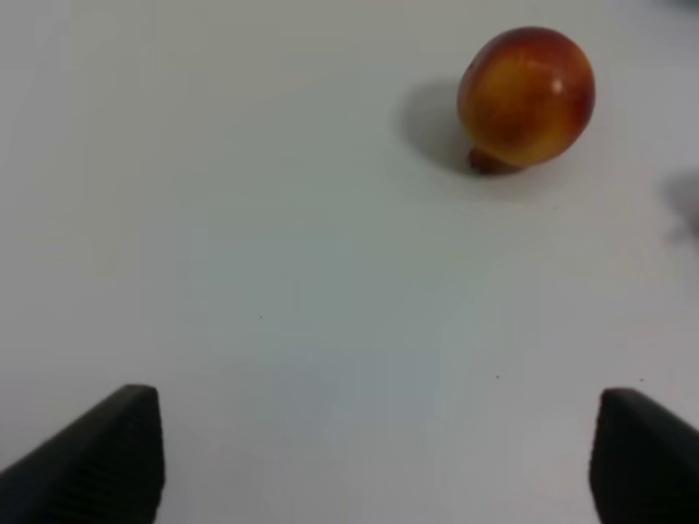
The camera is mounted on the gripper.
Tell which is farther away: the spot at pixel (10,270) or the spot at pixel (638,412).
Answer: Looks like the spot at pixel (10,270).
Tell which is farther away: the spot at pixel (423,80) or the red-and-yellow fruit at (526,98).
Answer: Looks like the spot at pixel (423,80).
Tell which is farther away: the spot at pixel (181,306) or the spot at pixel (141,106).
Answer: Looks like the spot at pixel (141,106).
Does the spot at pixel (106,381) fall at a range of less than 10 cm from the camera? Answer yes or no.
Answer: No.
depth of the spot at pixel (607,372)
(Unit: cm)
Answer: About 35.5 cm.
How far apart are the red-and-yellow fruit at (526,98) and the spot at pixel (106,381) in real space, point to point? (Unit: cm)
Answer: Close to 26.7 cm.
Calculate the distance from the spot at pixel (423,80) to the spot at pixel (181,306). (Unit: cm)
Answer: Somewhere around 22.4 cm.
